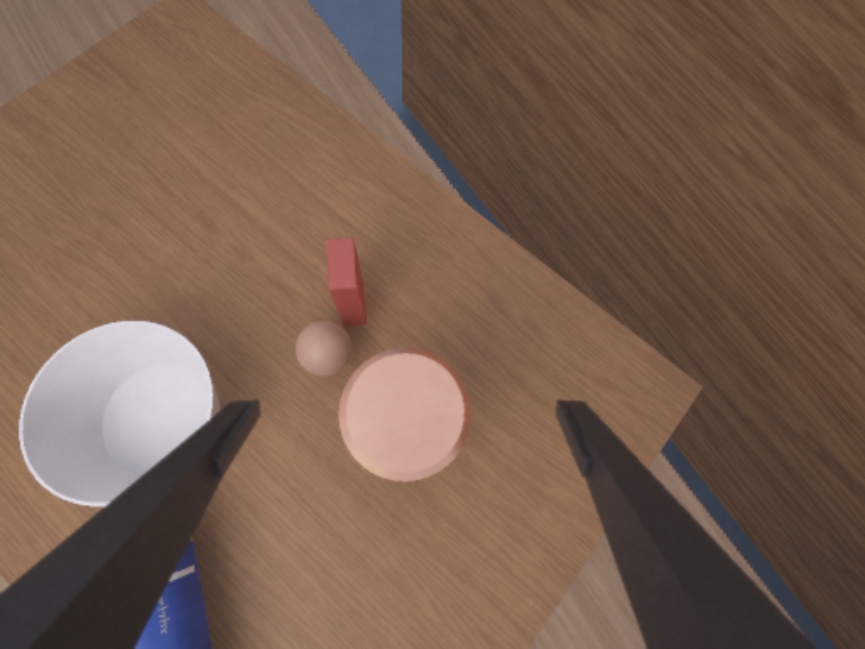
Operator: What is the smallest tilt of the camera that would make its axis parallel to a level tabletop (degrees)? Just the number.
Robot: 72
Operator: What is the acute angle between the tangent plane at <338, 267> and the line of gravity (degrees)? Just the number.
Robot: 89
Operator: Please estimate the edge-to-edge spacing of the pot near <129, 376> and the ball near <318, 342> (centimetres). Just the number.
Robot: 6
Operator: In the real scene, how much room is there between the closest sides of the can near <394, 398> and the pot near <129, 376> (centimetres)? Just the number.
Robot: 9
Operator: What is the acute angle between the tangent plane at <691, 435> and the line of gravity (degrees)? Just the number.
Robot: 0
